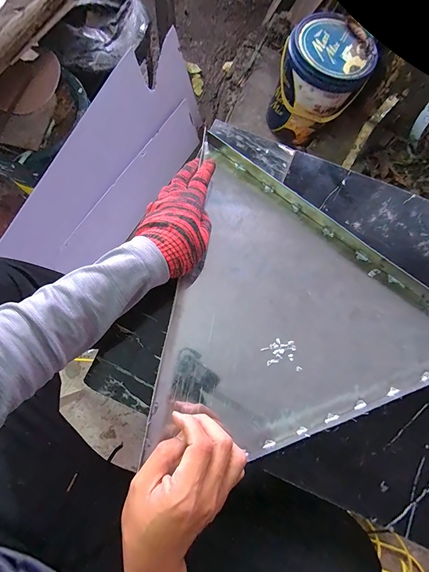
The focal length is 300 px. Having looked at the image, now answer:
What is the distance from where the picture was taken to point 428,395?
1.224 ft

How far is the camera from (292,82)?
0.828m

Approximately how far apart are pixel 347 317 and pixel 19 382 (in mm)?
367

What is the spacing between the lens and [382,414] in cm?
37.1

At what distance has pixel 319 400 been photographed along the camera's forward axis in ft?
1.202

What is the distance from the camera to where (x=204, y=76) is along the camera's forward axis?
1.212m

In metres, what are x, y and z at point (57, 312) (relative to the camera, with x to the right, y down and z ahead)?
(-0.148, 0.025, 0.280)

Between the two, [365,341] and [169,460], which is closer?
[169,460]

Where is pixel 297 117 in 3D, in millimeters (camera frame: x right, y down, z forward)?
(240, -494, 899)

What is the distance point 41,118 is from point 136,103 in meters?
0.255

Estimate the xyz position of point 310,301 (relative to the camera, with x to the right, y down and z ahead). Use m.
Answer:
(0.122, 0.019, 0.395)

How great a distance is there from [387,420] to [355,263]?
0.195 metres

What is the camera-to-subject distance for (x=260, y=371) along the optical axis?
36.7 cm

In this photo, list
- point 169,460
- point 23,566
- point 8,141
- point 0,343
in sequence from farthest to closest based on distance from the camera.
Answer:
point 8,141, point 23,566, point 169,460, point 0,343

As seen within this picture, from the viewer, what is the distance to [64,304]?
0.283 m

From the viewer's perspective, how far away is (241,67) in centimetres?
108.1

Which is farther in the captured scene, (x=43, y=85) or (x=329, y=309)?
(x=43, y=85)

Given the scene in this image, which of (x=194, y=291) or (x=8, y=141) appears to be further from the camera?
(x=8, y=141)

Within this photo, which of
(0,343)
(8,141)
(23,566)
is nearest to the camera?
(0,343)

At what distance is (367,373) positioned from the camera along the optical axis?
0.379m

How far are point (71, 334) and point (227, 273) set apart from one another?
0.199 meters

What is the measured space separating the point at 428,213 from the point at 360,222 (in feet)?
0.330

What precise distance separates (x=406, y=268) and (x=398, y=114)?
2.572 ft
